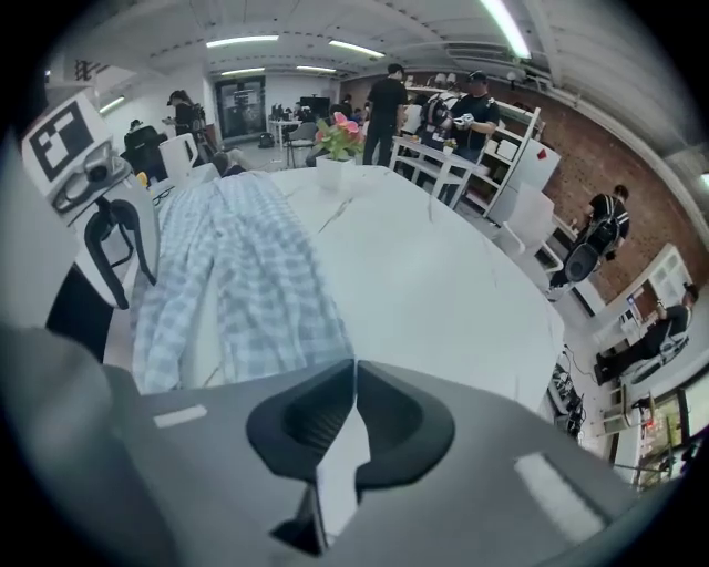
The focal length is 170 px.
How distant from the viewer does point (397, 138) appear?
1493mm

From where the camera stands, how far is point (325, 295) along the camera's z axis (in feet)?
0.54

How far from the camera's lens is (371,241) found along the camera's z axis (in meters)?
0.25

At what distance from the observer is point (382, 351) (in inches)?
5.81

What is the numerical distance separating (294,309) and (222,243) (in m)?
0.15

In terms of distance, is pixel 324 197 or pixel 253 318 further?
pixel 324 197

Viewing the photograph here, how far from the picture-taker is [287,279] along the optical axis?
172mm

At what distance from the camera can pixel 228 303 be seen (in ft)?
0.49

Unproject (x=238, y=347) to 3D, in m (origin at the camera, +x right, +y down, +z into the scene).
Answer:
(-0.112, 0.064, 0.129)

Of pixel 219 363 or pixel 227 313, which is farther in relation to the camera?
pixel 227 313

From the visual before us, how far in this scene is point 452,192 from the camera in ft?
5.91

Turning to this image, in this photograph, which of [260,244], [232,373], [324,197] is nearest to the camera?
[232,373]

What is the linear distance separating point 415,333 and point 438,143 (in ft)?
6.25

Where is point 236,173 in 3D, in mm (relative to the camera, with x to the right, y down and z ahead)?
(-1248, -1075, 1302)

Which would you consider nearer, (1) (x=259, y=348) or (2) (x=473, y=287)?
(1) (x=259, y=348)

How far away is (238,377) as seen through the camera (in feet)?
0.38

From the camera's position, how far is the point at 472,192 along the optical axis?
2.60 m

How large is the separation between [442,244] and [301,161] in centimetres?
366.3

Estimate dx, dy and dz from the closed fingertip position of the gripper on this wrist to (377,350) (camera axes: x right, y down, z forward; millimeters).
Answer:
(24, 14, 41)

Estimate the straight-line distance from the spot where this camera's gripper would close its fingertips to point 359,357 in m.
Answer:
0.04

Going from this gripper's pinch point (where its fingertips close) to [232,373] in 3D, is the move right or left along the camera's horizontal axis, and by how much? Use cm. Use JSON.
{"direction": "left", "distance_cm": 10.5}

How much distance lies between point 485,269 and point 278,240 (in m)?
0.33

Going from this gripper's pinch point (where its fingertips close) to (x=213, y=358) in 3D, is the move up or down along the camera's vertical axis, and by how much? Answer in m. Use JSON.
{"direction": "down", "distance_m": 0.021}

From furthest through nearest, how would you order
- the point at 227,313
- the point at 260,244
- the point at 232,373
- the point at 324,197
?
the point at 324,197, the point at 260,244, the point at 227,313, the point at 232,373

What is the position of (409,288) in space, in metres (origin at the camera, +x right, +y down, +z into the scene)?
(0.063, 0.012, 0.202)

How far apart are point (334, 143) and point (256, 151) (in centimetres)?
520.7

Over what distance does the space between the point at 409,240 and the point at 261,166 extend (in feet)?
12.03
